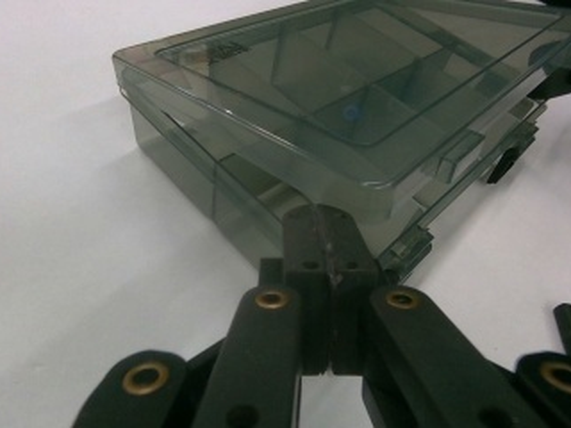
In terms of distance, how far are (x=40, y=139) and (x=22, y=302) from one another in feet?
0.280

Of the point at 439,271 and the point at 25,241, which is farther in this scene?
the point at 439,271

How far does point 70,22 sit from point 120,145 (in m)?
0.121

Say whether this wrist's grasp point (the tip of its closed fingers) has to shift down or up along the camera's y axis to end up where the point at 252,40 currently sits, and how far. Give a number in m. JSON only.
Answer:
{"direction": "up", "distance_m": 0.095}

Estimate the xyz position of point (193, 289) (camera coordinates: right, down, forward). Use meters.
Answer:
(-0.036, 0.030, 0.150)

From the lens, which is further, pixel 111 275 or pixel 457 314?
pixel 457 314

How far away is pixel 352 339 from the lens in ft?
0.254

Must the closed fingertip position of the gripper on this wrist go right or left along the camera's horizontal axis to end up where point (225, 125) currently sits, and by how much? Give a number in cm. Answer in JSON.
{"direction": "left", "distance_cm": 2.7}

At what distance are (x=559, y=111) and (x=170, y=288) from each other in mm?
313

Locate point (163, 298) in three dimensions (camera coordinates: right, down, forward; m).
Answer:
(-0.047, 0.032, 0.146)

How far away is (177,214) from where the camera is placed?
6.71 inches

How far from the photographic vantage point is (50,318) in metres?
0.133

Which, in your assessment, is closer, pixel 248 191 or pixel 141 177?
pixel 248 191

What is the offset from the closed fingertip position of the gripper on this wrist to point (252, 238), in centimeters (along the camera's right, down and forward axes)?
(-2.0, 0.3, 3.2)

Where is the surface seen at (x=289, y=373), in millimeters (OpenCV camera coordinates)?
(1, 23, 55)

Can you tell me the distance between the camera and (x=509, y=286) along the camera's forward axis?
0.183 meters

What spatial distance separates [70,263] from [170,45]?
0.103 m

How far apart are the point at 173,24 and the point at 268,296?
0.256 meters

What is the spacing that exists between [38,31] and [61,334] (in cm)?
20.0

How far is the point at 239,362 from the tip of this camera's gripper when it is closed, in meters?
0.059

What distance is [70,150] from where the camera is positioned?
0.181m

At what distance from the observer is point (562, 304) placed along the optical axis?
0.175 m

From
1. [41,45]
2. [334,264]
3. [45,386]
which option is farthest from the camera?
[41,45]

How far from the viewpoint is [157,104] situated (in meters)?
0.151

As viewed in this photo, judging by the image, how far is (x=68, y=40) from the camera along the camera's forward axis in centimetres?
23.4

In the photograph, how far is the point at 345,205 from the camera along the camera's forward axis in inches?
3.91

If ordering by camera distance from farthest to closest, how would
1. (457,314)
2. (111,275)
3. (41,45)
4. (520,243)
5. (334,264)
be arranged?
1. (41,45)
2. (520,243)
3. (457,314)
4. (111,275)
5. (334,264)
